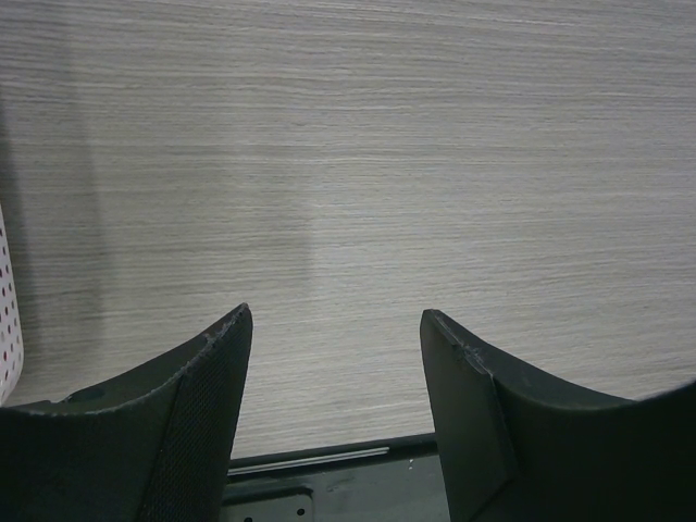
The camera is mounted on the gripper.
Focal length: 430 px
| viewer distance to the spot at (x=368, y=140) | 31.2 centimeters |
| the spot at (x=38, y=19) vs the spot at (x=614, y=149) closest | the spot at (x=38, y=19) |
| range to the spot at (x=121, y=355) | 29.2 centimeters |
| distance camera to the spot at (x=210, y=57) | 28.0 centimeters |
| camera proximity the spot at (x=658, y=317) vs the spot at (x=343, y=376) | the spot at (x=343, y=376) |
